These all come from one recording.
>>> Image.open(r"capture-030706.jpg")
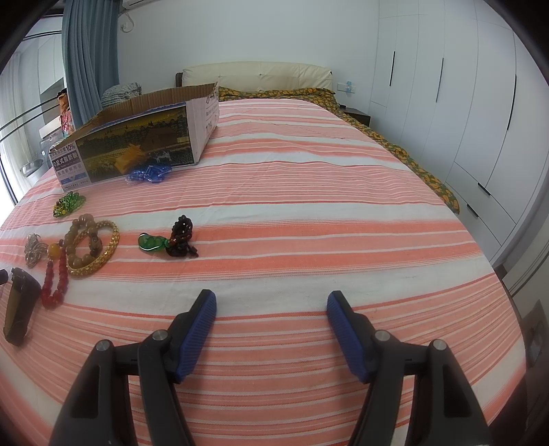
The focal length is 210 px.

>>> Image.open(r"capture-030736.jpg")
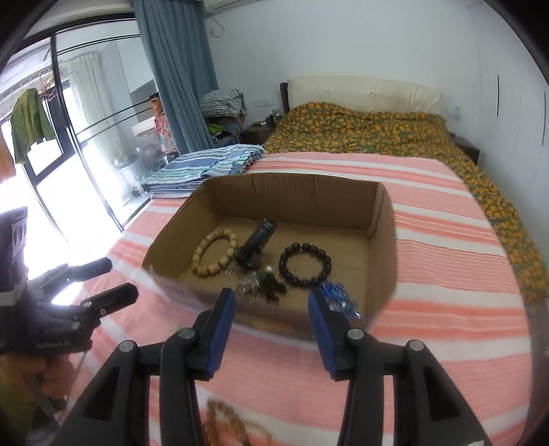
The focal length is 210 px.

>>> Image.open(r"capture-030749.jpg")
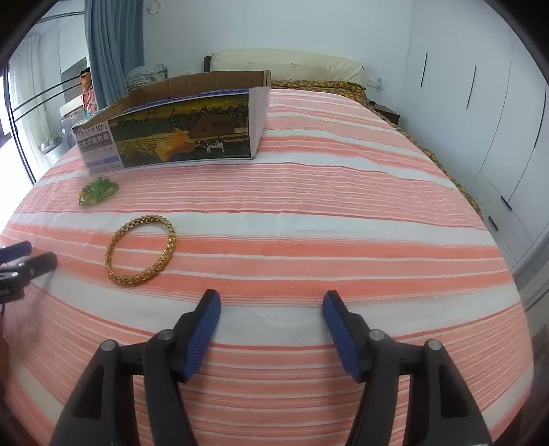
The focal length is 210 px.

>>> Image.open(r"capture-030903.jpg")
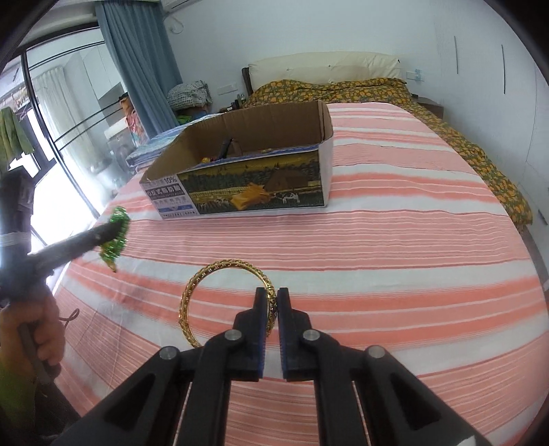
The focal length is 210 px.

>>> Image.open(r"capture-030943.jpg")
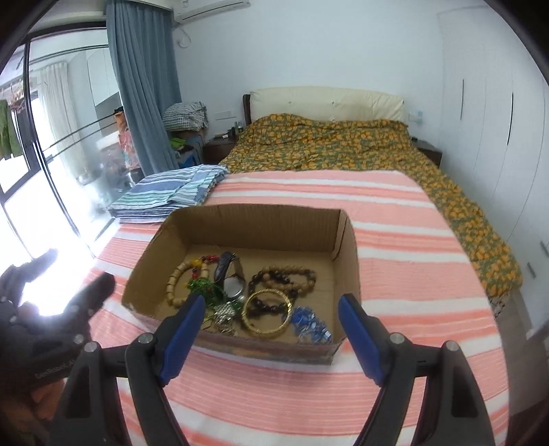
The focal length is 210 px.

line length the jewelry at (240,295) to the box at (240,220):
12.1 cm
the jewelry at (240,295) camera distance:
30.7 cm
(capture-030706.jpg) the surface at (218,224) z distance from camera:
17.1 cm
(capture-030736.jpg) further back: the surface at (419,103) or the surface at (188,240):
The surface at (419,103)
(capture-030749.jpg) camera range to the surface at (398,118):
187.6 cm
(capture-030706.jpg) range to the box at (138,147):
21.8 cm
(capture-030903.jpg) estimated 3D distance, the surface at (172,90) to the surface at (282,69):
128.3 cm
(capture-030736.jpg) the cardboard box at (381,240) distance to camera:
23.8 cm
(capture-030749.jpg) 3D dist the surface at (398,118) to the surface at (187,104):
266.8 cm
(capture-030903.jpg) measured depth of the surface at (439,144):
31.8 cm
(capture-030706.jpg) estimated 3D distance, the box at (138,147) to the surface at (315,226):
24.1 cm
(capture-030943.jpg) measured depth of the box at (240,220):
34.2 cm
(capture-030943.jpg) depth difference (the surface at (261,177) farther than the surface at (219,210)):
27.4 cm
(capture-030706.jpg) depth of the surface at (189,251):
14.7 cm
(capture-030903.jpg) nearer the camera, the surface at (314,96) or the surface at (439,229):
The surface at (439,229)
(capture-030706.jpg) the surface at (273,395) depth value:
8.3 cm
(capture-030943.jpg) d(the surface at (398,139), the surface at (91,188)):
369.4 cm
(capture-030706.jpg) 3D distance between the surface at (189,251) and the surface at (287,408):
12.1 cm
